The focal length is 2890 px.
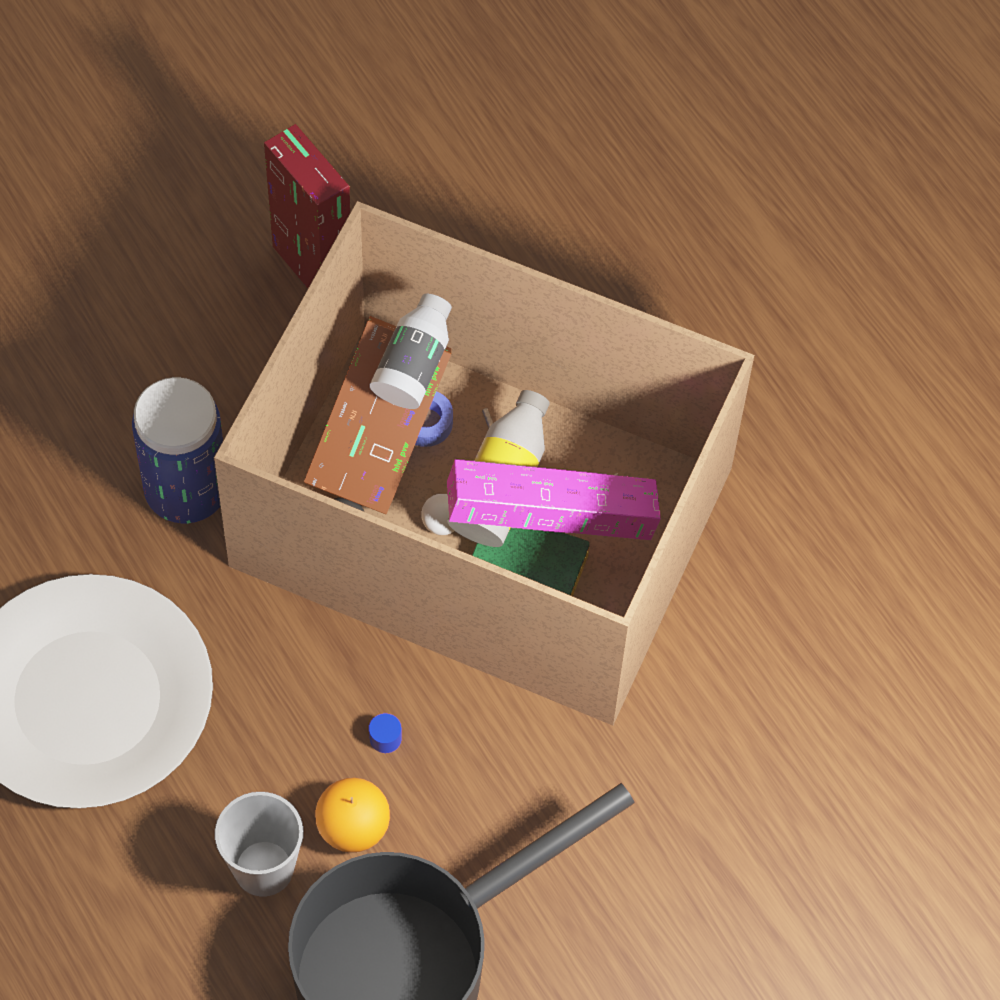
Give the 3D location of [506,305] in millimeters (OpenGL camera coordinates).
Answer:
(6, 184, -2740)

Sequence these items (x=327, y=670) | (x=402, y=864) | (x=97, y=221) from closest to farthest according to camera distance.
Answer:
1. (x=402, y=864)
2. (x=327, y=670)
3. (x=97, y=221)

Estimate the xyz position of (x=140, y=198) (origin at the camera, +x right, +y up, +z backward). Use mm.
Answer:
(-369, 309, -2964)

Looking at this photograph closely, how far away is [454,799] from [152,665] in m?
0.313

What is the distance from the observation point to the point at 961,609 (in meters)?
2.770

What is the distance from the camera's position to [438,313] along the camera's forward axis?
270.0 centimetres

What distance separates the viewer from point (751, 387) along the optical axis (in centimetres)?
287.8

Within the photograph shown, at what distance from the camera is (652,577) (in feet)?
8.352

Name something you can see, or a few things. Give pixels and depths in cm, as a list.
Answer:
- box [303, 202]: 277.5 cm

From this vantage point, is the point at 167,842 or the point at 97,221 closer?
the point at 167,842

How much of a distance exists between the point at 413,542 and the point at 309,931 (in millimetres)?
363

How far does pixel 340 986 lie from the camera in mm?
2579

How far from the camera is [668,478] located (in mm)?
2825

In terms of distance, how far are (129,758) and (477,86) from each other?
83.1 centimetres

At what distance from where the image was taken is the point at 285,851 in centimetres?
263.5

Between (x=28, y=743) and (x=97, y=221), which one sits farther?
(x=97, y=221)

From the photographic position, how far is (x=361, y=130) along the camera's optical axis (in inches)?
118.47

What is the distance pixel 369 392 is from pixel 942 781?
2.128 ft
